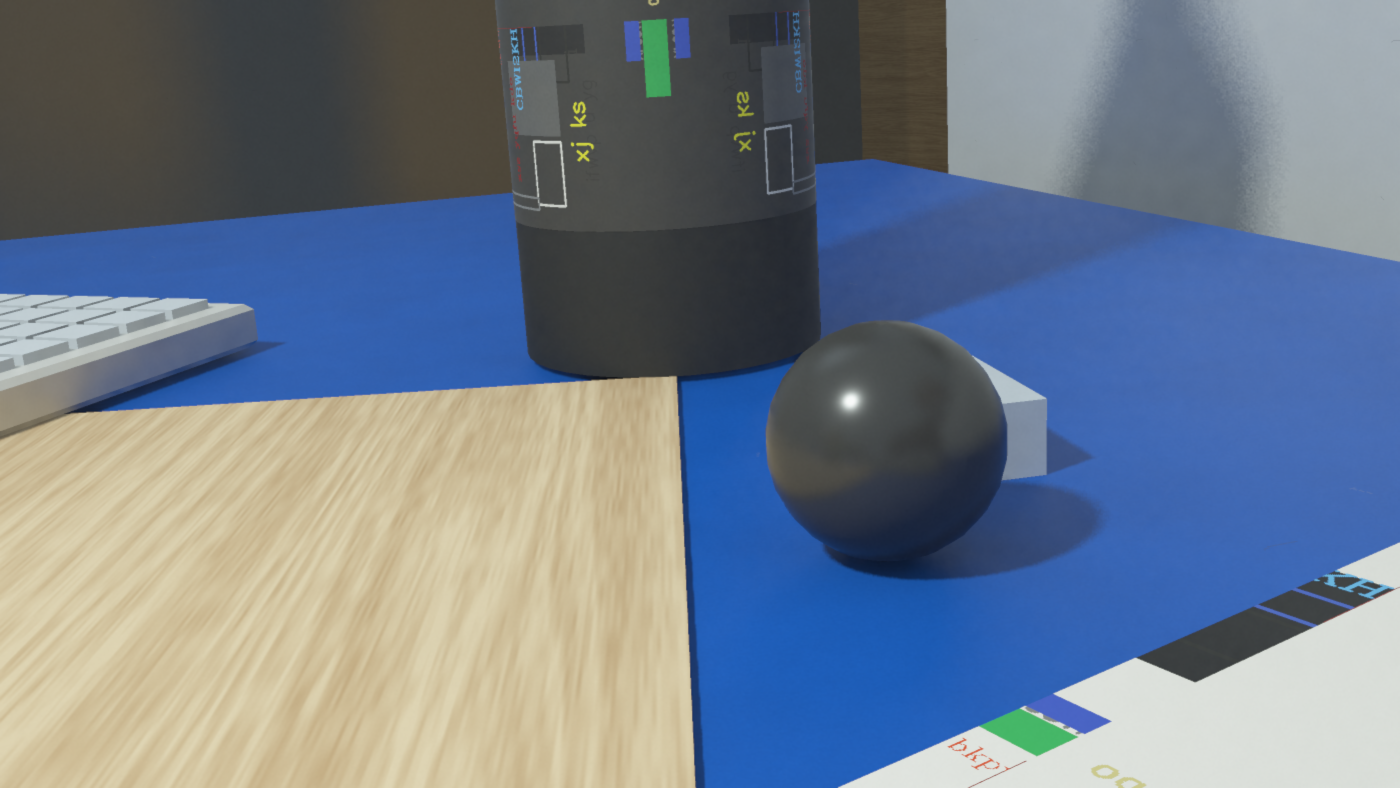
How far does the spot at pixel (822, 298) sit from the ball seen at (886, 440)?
About 257mm.
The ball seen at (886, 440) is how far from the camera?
About 233mm.
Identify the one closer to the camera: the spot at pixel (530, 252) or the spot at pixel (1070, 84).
The spot at pixel (530, 252).
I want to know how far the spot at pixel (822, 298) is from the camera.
About 486mm.
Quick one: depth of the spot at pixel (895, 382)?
About 235mm.
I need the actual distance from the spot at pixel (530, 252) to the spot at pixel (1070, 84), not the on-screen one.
About 472mm.
